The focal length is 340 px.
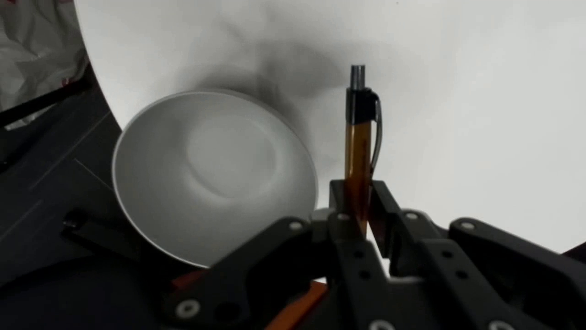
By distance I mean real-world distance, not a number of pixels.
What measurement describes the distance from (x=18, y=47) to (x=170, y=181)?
0.737 metres

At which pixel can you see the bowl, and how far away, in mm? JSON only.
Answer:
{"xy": [224, 156], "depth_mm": 335}

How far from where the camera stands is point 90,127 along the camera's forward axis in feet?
3.720

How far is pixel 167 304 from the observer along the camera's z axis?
85 millimetres

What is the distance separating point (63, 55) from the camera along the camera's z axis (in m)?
0.881

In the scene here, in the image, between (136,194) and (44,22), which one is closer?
(136,194)

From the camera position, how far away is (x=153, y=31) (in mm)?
287

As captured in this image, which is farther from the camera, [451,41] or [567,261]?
[451,41]

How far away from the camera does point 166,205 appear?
0.318 metres

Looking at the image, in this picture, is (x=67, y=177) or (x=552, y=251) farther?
(x=67, y=177)

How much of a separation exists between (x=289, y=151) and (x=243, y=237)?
97 mm

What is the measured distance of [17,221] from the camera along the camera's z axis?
130.5 cm

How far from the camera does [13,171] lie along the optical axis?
3.955 ft

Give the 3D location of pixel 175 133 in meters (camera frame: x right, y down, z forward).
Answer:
(-0.112, -0.031, 0.312)

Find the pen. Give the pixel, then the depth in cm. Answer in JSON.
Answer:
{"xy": [359, 141], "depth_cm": 14.5}

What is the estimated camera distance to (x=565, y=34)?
0.283 metres

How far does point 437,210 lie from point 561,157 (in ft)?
0.419

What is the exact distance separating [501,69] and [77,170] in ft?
4.366

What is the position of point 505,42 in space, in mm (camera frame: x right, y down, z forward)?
(178, -105, 287)
